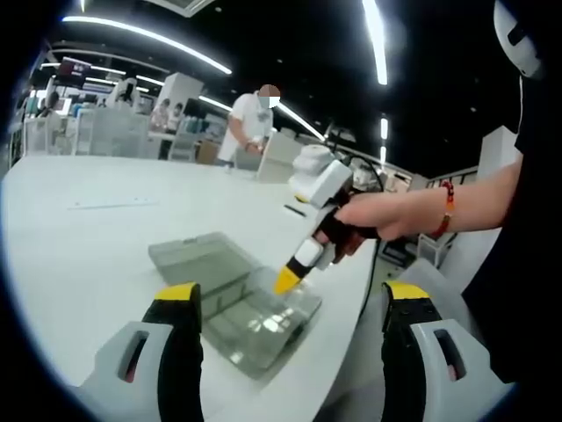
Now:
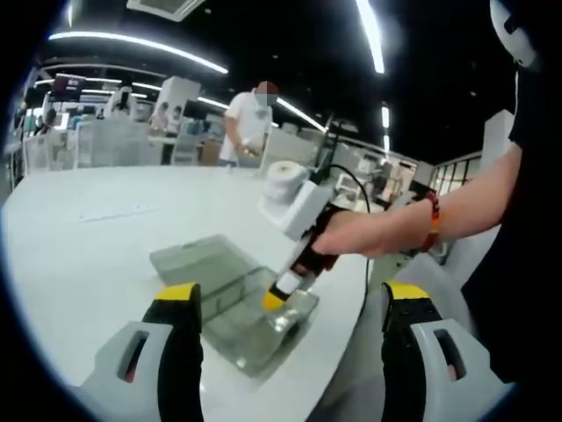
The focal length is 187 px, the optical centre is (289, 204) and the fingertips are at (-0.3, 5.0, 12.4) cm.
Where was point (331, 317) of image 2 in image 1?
[333, 320]
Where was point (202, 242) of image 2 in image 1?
[202, 239]
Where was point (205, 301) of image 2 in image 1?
[206, 300]
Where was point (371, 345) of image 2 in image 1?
[371, 348]
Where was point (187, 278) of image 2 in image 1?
[187, 275]
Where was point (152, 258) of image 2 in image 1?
[151, 251]
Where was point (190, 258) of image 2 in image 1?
[190, 254]
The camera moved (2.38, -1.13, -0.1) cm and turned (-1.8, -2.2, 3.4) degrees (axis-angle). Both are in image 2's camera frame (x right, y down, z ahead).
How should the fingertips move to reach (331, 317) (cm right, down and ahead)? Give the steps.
In image 1: (333, 320)
Lens distortion: too large to triangulate
Depth by eye: about 28.2 cm
Right of the camera: about 7.6 cm
Down from the camera: about 20.2 cm
Offset = (right, down, depth) - fingertips = (7.6, 20.2, 28.2) - (-0.3, 5.0, 12.4) = (7.9, 15.2, 15.8) cm
Would the fingertips close on that exact spot? no
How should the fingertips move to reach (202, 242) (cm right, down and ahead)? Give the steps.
In image 1: (202, 239)
Lens distortion: too large to triangulate
Depth by eye: about 32.6 cm
Right of the camera: about -16.6 cm
Down from the camera: about 7.3 cm
Offset = (right, down, depth) - fingertips = (-16.6, 7.3, 32.6) - (-0.3, 5.0, 12.4) = (-16.3, 2.3, 20.2) cm
Would the fingertips close on that exact spot? no
